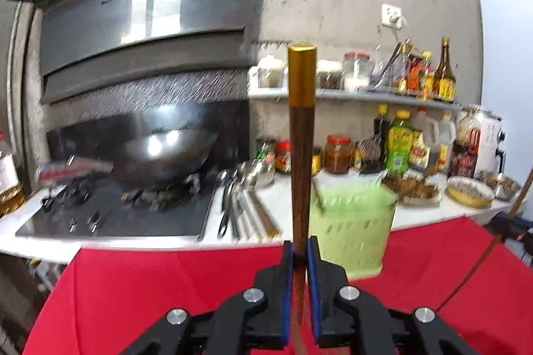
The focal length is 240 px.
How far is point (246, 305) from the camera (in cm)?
7.1
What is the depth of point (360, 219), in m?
0.343
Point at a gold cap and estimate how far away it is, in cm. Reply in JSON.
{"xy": [302, 55], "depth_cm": 5.1}
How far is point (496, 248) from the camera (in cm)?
42.2
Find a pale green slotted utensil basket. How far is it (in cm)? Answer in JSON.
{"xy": [351, 232], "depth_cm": 34.9}
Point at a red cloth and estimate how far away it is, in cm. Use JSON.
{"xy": [107, 296], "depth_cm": 29.2}
